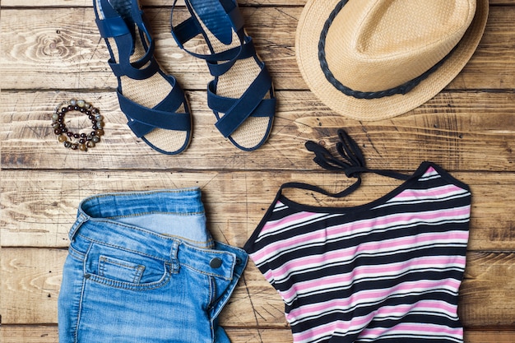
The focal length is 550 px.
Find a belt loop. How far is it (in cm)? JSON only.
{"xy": [175, 256], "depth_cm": 80.7}
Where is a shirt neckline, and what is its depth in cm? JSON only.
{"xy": [364, 206], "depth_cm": 82.3}
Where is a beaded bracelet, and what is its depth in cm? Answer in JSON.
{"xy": [73, 136], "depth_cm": 85.3}
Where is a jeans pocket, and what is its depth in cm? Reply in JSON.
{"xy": [125, 268], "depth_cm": 80.8}
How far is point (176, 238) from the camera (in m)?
0.815
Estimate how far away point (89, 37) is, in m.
0.845
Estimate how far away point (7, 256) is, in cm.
87.0
